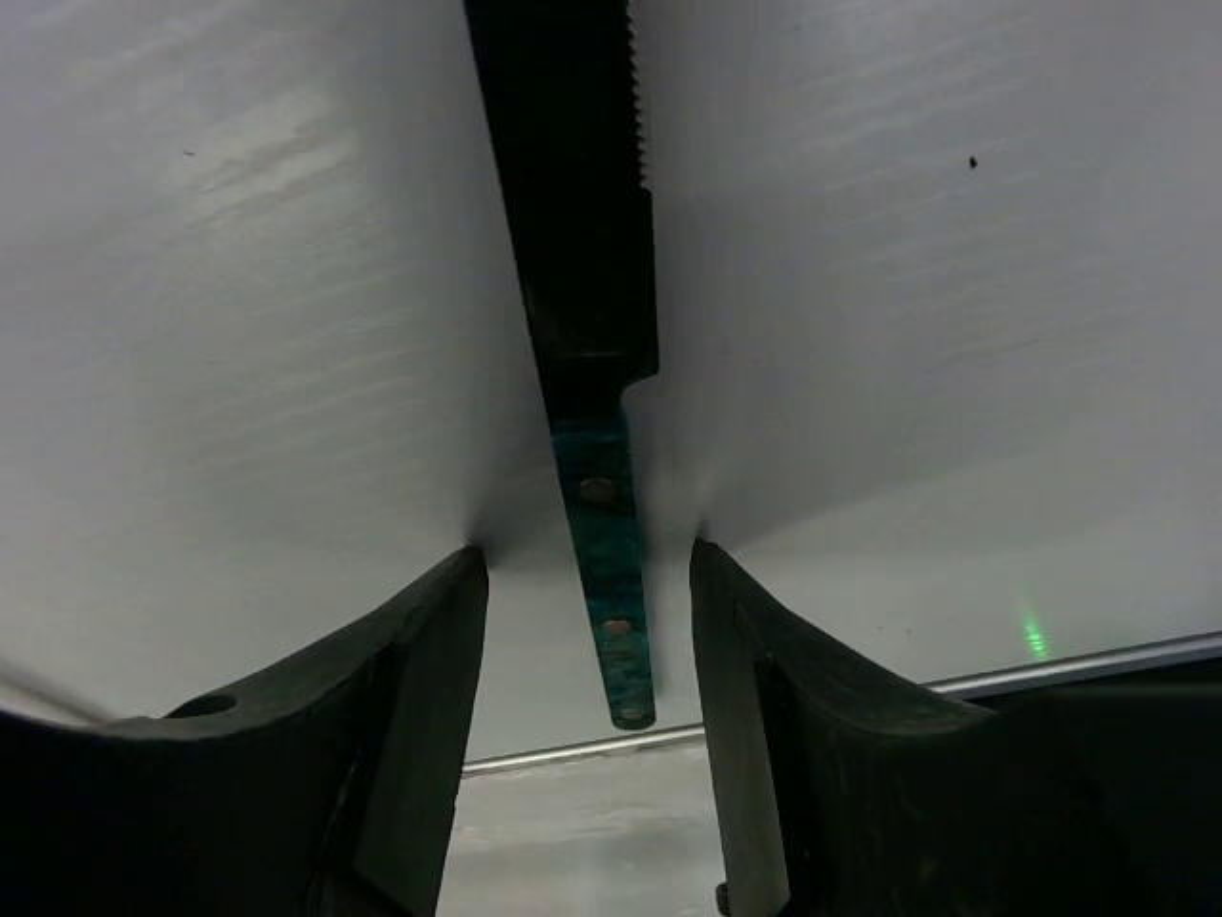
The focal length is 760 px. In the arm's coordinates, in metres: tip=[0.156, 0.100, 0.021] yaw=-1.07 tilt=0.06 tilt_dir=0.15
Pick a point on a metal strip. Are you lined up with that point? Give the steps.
Metal strip: pixel (1041, 671)
Where the gripper would land: (588, 561)
Error right in the picture: about 0.126 m
Error up in the picture: about -0.074 m
Picture right, in the arm's axes = (cos(yaw), sin(yaw)) = (cos(-1.07), sin(-1.07)) = (0.480, -0.877)
Picture up, in the arm's axes = (-sin(yaw), cos(yaw)) = (0.877, 0.480)
Move = error right * picture right + error up * picture up = 0.126 * (0.480, -0.877) + (-0.074) * (0.877, 0.480) = (-0.004, -0.146) m
New position = tip + move = (0.156, 0.100) + (-0.004, -0.146) = (0.152, -0.046) m
Length of the move = sqrt((-0.004)^2 + (-0.146)^2) = 0.146 m
Lined up (within 0.02 m)? 0.146 >= 0.02, so no
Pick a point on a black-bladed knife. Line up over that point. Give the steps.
Black-bladed knife: pixel (592, 440)
Where the gripper would land: (588, 561)
Error right in the picture: about 0.002 m
Error up in the picture: about 0.038 m
Picture right, in the arm's axes = (cos(yaw), sin(yaw)) = (cos(-1.07), sin(-1.07)) = (0.480, -0.877)
Picture up, in the arm's axes = (-sin(yaw), cos(yaw)) = (0.877, 0.480)
Move = error right * picture right + error up * picture up = 0.002 * (0.480, -0.877) + 0.038 * (0.877, 0.480) = (0.034, 0.016) m
New position = tip + move = (0.156, 0.100) + (0.034, 0.016) = (0.190, 0.116) m
Length of the move = sqrt(0.034^2 + 0.016^2) = 0.038 m
Lined up before moving (within 0.02 m)? 0.038 >= 0.02, so no
